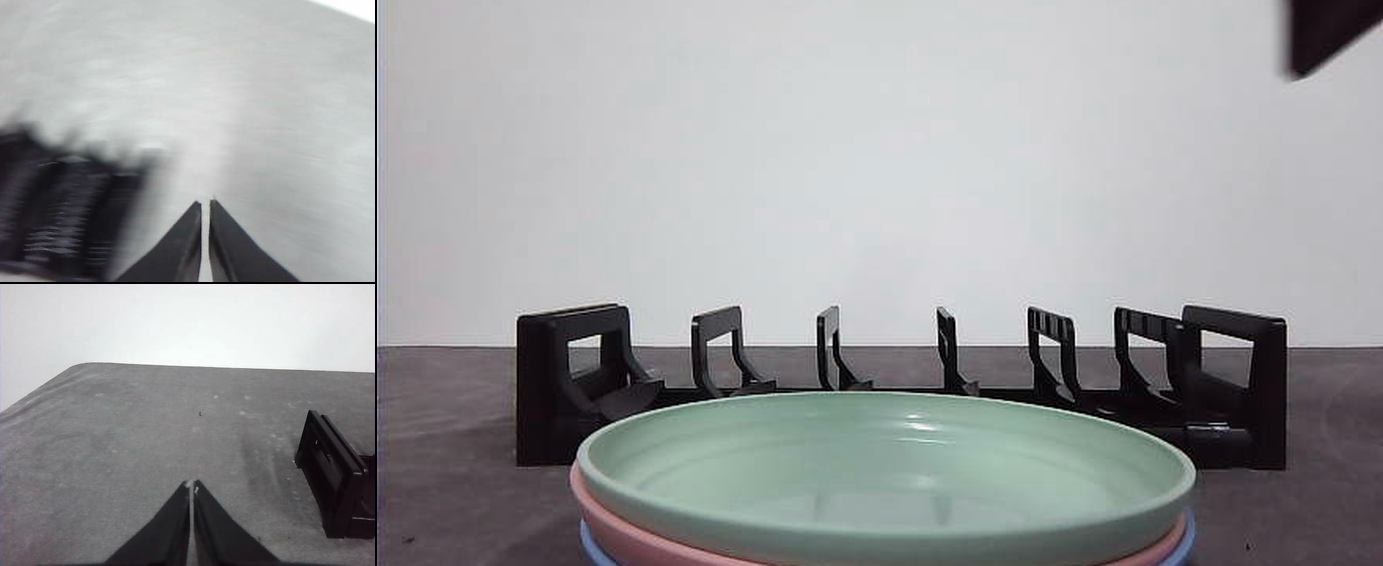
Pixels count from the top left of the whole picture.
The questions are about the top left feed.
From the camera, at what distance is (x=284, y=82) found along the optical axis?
457mm

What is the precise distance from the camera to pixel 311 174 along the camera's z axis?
1.292 feet

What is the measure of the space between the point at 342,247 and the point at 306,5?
412 mm

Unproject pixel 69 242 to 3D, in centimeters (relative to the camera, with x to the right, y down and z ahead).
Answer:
(-10.5, 9.0, 29.1)

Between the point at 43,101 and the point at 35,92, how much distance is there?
15mm

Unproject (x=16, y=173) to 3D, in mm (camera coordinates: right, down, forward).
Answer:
(-158, 30, 304)

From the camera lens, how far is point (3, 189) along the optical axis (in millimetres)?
292

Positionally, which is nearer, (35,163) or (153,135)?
(35,163)

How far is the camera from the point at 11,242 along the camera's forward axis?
27.5cm

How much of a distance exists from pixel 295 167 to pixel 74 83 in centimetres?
29.1

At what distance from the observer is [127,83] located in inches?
15.85

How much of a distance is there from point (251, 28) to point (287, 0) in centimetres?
11.0

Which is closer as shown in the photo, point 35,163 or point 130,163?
point 35,163

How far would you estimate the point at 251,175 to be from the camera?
378 mm

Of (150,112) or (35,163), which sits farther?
(150,112)

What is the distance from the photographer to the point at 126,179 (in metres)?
0.335

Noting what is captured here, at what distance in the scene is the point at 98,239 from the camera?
0.298 m
